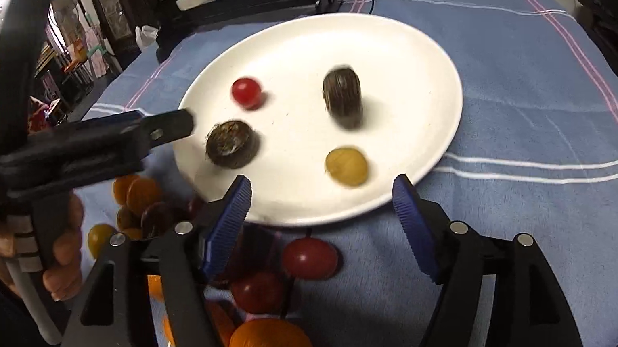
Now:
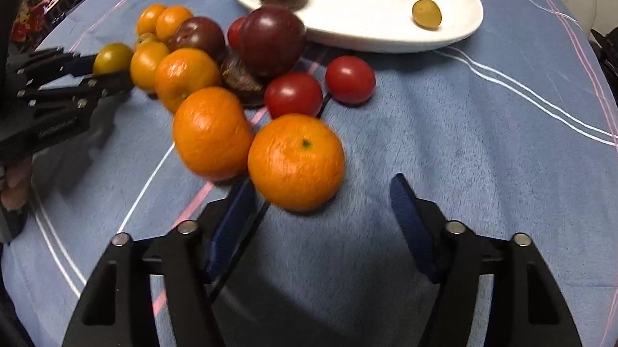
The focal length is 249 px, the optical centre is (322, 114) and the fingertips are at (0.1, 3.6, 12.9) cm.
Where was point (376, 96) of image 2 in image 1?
[344, 264]
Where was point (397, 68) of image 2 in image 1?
[366, 219]
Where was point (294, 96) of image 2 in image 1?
[256, 297]
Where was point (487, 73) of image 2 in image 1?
[478, 168]
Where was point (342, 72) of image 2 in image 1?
[300, 258]
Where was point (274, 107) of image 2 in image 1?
[243, 306]
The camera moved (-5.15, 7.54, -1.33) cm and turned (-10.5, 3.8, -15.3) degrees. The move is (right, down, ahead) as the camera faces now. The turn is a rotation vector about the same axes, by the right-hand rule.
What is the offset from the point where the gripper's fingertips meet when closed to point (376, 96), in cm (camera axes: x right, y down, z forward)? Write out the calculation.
In image 1: (344, 264)
Lens distortion: too large to triangulate
Depth ≈ 15.8 cm
Right of the camera = (x − centre x) × depth ÷ focal length = (376 − 322) × 15.8 ÷ 249 = 3.4 cm
Down from the camera = (y − centre y) × depth ÷ focal length = (96 − 114) × 15.8 ÷ 249 = -1.1 cm
Offset = (right, down, depth) − fingertips = (3.4, -1.1, 15.8) − (0.1, 3.6, 12.9) = (3.3, -4.7, 2.9) cm
Between the fingers? no
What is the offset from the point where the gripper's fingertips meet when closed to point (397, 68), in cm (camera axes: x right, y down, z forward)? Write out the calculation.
In image 1: (366, 219)
Lens distortion: too large to triangulate
Depth ≈ 17.2 cm
Right of the camera ≈ 5.4 cm
Down from the camera ≈ -3.3 cm
Offset = (right, down, depth) − fingertips = (5.4, -3.3, 17.2) − (0.1, 3.6, 12.9) = (5.3, -6.9, 4.3) cm
Between the fingers? no
